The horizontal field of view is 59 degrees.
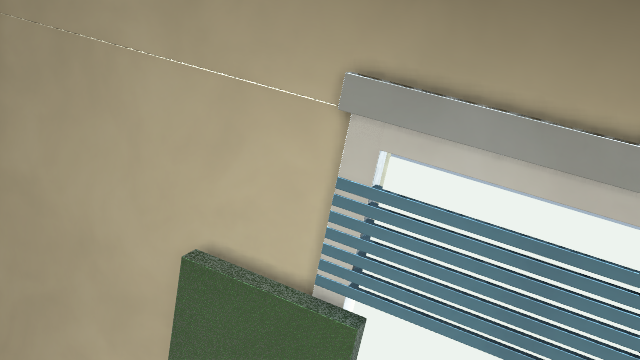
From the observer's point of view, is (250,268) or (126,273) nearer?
(250,268)

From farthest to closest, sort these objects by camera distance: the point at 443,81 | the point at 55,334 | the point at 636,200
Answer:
the point at 55,334 > the point at 443,81 > the point at 636,200

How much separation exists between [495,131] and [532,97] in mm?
97

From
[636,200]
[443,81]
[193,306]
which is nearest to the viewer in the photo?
[636,200]

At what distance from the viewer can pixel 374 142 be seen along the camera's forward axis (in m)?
1.19

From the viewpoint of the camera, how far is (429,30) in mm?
1132

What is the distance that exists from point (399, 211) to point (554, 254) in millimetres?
314

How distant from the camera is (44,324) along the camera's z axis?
1800 millimetres

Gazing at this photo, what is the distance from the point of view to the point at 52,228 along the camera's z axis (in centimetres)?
169.4

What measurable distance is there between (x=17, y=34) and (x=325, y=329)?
3.873ft

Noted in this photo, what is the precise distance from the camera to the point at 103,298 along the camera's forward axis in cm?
166.7

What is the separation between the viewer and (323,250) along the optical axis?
128.5 centimetres

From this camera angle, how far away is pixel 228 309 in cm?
135.7

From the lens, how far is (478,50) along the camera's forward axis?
1102 millimetres

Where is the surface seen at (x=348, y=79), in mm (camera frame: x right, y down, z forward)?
(59, -208, 1174)

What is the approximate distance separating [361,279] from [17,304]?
1.23 m

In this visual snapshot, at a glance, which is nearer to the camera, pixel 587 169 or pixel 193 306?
pixel 587 169

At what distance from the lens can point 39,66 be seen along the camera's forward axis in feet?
5.18

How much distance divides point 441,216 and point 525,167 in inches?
7.53

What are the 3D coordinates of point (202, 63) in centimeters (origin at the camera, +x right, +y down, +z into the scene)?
(-28.2, -28.0, 136.2)

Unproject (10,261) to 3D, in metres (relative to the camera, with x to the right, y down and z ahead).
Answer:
(-0.985, 0.259, 1.804)

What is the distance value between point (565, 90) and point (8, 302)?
1768 mm

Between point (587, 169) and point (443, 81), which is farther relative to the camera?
point (443, 81)
